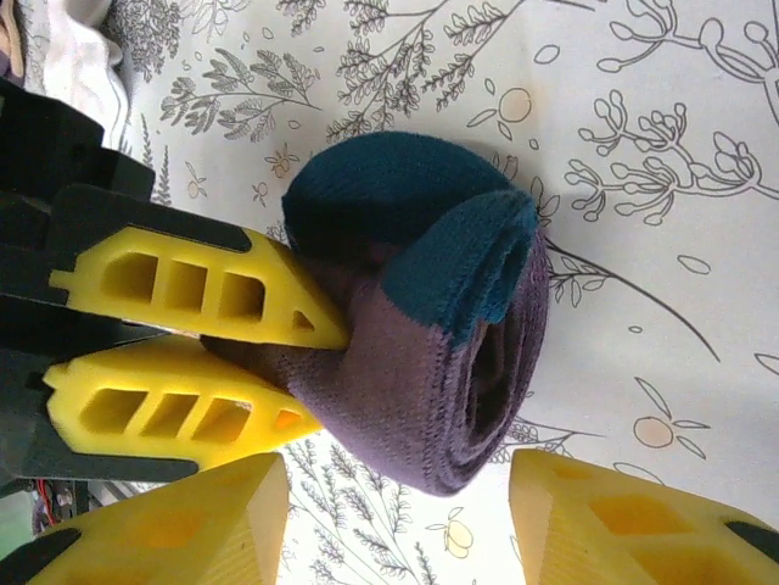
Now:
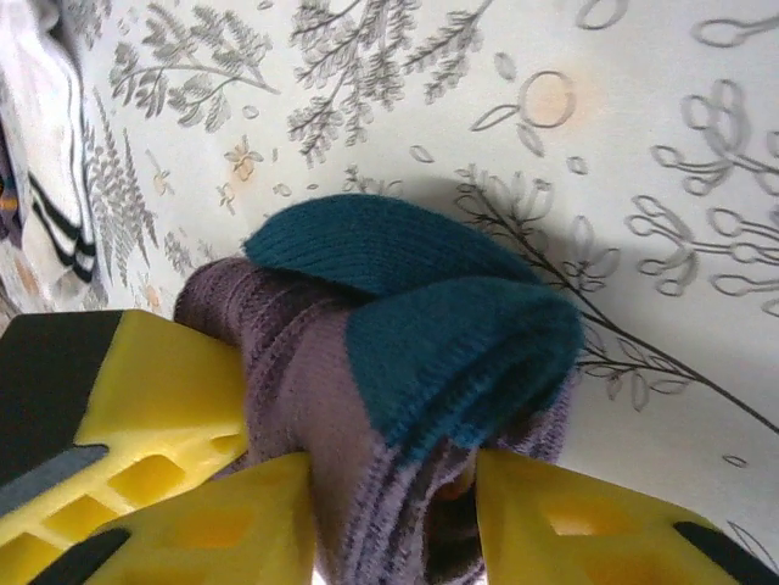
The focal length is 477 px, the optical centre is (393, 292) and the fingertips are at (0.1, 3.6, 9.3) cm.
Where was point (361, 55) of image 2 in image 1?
[390, 81]
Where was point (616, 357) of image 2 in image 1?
[560, 271]
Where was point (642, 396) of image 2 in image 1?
[577, 296]
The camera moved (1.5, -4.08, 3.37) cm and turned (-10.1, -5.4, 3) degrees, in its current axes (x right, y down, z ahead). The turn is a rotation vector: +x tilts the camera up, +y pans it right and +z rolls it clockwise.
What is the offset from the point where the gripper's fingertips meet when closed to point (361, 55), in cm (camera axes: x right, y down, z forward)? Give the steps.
Match in image 1: (390, 81)
Lens distortion: small
With the camera's turn undone = (390, 81) rotated by (10.1, 5.4, -3) degrees = (423, -31)
Shift in y = -31 - 55 = -86 px
Pixels from centre = -31 - 292 = -323 px
Depth = (focal length * move down - pixels from centre * move ahead) / shift = (477 * (-4.08) - (-323) * 3.37) / (-86) = (-1946.16 - (-1088.51)) / (-86) = -857.65 / (-86) = 10.0 cm
Right of the camera = (x - centre x) * depth / focal length = (361 - 393) * 10.0 / 477 = -0.7 cm
Down from the camera = (y - centre y) * depth / focal length = (55 - 292) * 10.0 / 477 = -5.0 cm
From the fingertips = (right, down, depth) - fingertips = (-0.7, -5.0, 10.0) - (0.1, 3.6, 9.3) = (-0.8, -8.6, 0.7) cm
Would the fingertips close on that exact spot? no
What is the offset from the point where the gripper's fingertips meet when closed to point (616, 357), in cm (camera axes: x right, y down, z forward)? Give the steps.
Match in image 1: (560, 271)
Lens distortion: small
With the camera's turn undone = (560, 271) rotated by (10.1, 5.4, -3) degrees = (614, 172)
Shift in y = 172 - 357 = -185 px
Pixels from centre = 172 - 292 = -120 px
Depth = (focal length * move down - pixels from centre * move ahead) / shift = (477 * (-4.08) - (-120) * 3.37) / (-185) = (-1946.16 - (-404.4)) / (-185) = -1541.76 / (-185) = 8.3 cm
Right of the camera = (x - centre x) * depth / focal length = (616 - 393) * 8.3 / 477 = 3.9 cm
Down from the camera = (y - centre y) * depth / focal length = (357 - 292) * 8.3 / 477 = 1.1 cm
From the fingertips = (right, down, depth) - fingertips = (3.9, 1.1, 8.3) - (0.1, 3.6, 9.3) = (3.8, -2.5, -1.0) cm
Would the fingertips close on that exact spot? no
